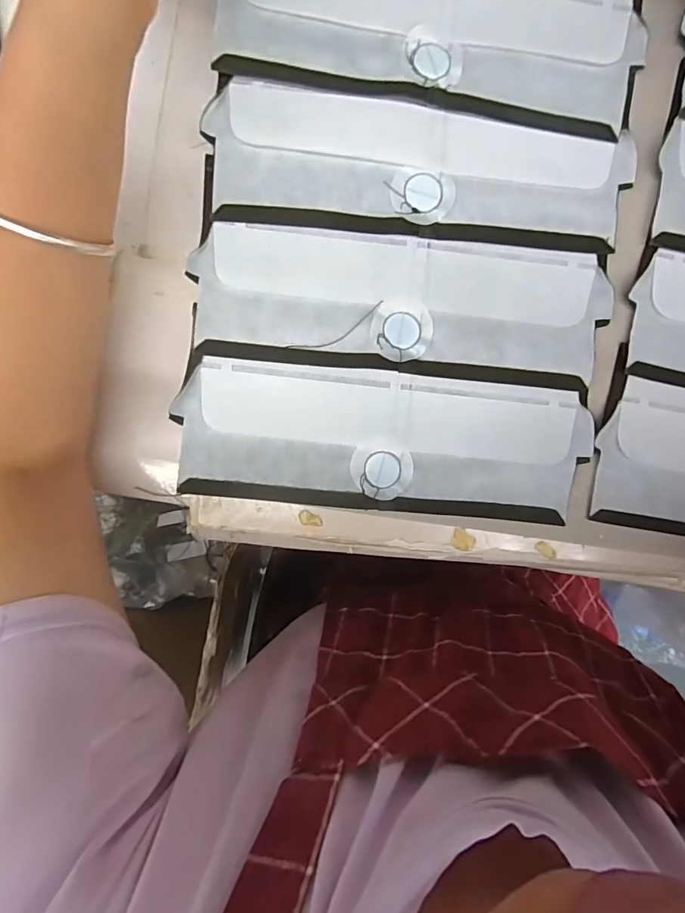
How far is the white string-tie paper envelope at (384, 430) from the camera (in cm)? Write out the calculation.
Edge pixels: (174, 414), (591, 449)
Physical size ≈ 24.7 cm
Apparent size = √((591 − 174)² + (449 − 414)²) = 418 px
Focal length ≈ 440 px
Distance from the camera = focal length × physical size ÷ apparent size = 440 × 24.7 ÷ 418 = 26.0 cm
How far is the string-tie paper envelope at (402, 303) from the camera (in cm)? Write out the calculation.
Edge pixels: (193, 274), (611, 316)
Physical size ≈ 24.4 cm
Apparent size = √((611 − 193)² + (316 − 274)²) = 420 px
Distance from the camera = focal length × physical size ÷ apparent size = 440 × 24.4 ÷ 420 = 25.6 cm
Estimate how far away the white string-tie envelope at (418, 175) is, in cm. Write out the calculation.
Edge pixels: (199, 128), (634, 176)
Physical size ≈ 24.8 cm
Apparent size = √((634 − 199)² + (176 − 128)²) = 438 px
Distance from the camera = focal length × physical size ÷ apparent size = 440 × 24.8 ÷ 438 = 24.9 cm
